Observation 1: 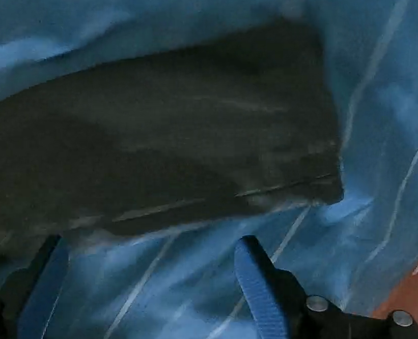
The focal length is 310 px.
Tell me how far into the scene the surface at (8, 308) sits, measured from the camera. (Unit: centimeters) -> Approx. 6.7 cm.
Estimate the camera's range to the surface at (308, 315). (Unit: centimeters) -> Approx. 7.8 cm.
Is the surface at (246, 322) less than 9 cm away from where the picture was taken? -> No.
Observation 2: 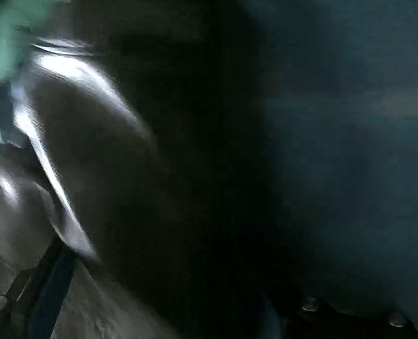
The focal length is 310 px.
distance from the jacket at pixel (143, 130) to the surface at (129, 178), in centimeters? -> Approx. 1.4 cm.
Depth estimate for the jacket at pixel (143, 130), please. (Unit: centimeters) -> Approx. 8.1 cm.
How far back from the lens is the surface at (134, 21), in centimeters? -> Approx. 7.4 cm.
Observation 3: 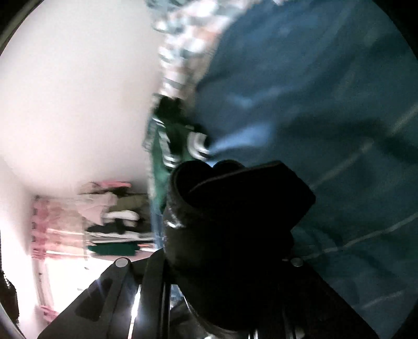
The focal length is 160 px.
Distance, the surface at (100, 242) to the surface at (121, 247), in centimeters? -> Approx. 31.8 cm.
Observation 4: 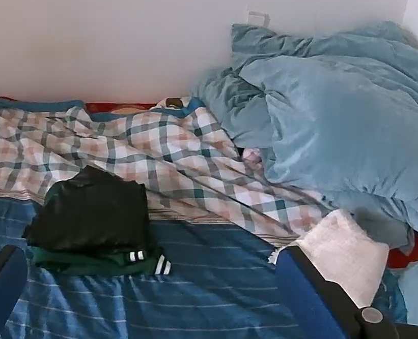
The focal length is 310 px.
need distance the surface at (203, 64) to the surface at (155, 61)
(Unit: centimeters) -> Approx. 20.7 cm.
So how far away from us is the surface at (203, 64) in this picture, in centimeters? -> Approx. 129.2 cm.
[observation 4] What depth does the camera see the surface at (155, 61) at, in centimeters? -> Approx. 125.1 cm.
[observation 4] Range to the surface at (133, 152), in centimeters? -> Approx. 114.9 cm.
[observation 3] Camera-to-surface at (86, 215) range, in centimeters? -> Approx. 167.4 cm.
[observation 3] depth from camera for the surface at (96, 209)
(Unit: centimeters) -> Approx. 166.0 cm.
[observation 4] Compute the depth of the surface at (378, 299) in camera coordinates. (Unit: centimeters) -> Approx. 106.7 cm.
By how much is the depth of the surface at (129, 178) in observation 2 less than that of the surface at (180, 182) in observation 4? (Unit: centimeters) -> 100.5 cm.
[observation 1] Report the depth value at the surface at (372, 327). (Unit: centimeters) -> Approx. 7.7 cm.
